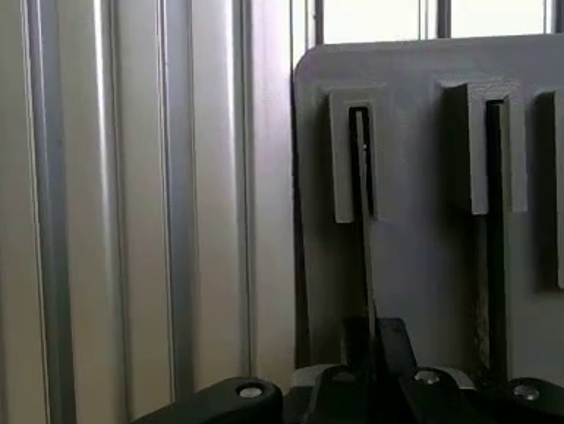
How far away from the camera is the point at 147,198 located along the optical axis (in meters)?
0.18

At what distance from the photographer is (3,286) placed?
0.19 metres

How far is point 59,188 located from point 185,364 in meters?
0.07

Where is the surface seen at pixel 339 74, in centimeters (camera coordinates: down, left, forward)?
(-4.2, -1.7, 17.2)

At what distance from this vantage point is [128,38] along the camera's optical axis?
7.04 inches

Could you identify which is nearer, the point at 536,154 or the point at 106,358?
the point at 536,154

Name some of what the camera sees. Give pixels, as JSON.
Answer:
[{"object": "ram", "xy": [366, 220]}]

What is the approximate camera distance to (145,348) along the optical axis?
7.47 inches

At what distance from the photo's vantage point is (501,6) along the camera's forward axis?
0.17 metres

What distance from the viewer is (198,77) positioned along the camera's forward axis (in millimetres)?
180

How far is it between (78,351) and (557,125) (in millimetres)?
162

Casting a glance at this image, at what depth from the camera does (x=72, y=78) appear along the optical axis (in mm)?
181

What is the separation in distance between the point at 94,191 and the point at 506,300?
12.7 cm

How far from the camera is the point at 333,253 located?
7.07 inches

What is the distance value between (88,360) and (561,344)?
0.15 m

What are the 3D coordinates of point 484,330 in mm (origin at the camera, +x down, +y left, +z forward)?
(35, -60, 169)
